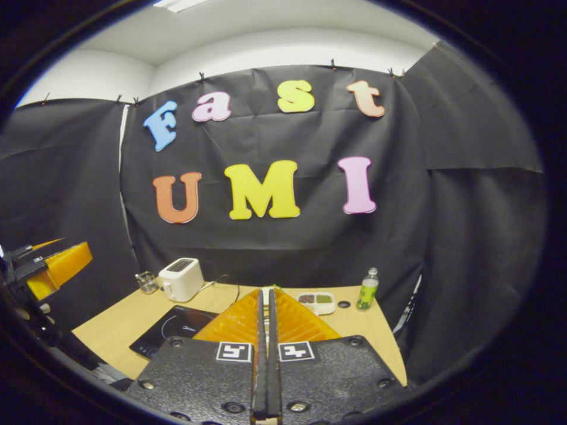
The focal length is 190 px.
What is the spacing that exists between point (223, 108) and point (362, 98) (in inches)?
30.08

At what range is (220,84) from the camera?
84.1 centimetres

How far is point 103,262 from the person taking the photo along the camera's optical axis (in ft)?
2.07

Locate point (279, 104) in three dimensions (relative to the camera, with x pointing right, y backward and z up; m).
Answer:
(-0.004, -0.860, 0.654)

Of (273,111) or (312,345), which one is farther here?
(273,111)

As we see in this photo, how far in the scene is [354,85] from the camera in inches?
30.91

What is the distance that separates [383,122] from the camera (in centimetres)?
80.0

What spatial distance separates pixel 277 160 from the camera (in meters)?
0.90

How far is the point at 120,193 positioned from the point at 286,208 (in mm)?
1079

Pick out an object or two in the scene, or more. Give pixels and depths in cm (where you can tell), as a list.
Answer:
- bottle [368,288]: 58.0 cm
- small glass [146,282]
- divided tray [316,301]: 69.0 cm
- cooktop [167,330]: 40.1 cm
- toaster [181,278]: 65.2 cm

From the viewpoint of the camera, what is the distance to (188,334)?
41.2 centimetres

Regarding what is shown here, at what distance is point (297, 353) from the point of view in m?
0.06

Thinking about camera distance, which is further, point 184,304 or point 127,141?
point 127,141

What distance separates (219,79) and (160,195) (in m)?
0.87

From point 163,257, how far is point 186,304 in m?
0.44

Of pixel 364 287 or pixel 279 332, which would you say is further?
pixel 364 287

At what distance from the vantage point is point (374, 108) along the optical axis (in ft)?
2.61

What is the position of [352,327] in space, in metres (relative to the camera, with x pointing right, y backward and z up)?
(0.257, -0.522, -0.454)
